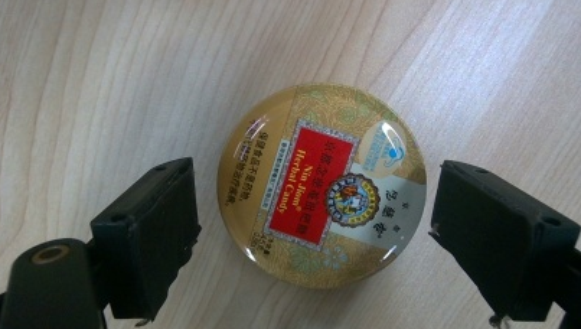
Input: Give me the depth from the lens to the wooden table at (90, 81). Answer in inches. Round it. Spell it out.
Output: Five inches
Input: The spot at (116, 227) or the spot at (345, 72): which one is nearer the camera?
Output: The spot at (116, 227)
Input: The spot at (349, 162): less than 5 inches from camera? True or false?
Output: True
